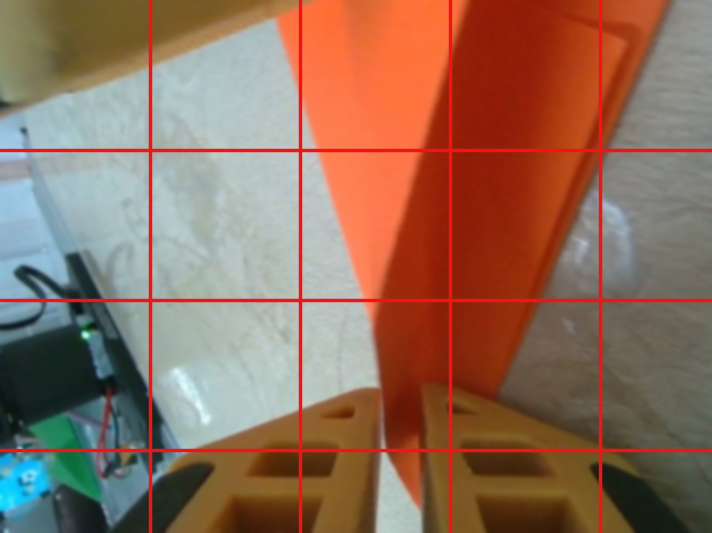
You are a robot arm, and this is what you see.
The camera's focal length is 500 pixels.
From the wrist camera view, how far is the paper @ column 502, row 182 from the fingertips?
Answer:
1.9 in
